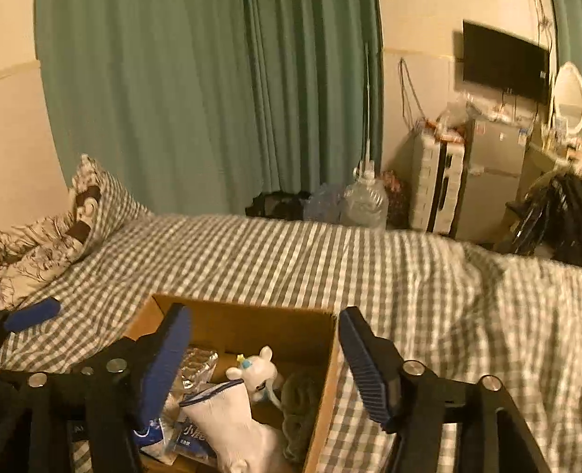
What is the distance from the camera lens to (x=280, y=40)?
1.72 m

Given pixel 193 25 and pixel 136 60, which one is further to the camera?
pixel 193 25

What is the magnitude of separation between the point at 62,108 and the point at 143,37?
1.620ft

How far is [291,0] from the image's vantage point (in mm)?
1543

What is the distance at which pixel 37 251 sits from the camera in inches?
16.78

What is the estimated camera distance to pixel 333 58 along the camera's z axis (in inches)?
67.45

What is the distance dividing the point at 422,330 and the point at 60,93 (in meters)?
1.03

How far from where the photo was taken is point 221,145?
1588 mm

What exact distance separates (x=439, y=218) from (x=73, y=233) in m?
1.75

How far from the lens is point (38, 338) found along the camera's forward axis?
11.81 inches

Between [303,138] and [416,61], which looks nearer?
[416,61]

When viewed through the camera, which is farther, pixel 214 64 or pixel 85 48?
pixel 214 64

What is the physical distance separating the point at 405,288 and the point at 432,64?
1819 mm

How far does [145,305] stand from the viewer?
299 millimetres

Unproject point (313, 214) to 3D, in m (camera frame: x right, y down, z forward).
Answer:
(0.136, -0.131, 1.726)

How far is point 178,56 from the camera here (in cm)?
107.1

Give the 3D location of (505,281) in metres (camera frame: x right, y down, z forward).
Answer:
(0.297, 0.061, 0.313)

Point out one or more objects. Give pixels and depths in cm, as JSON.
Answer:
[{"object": "white toy", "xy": [258, 367], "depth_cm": 27.7}]
